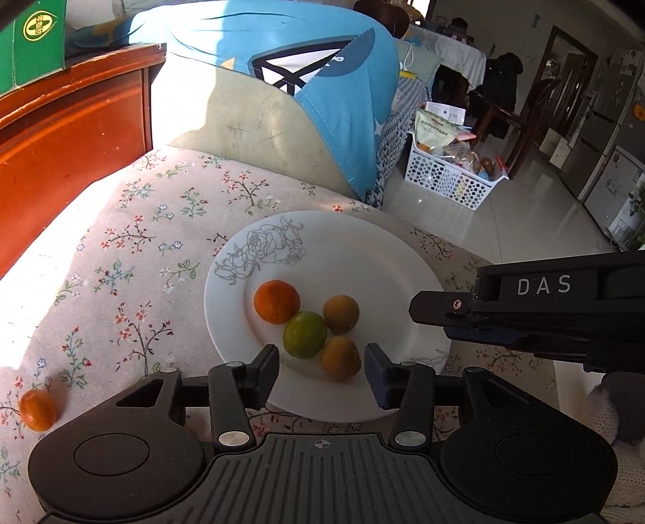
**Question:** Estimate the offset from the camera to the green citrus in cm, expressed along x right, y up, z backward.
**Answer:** [-1.2, -3.7, -19.6]

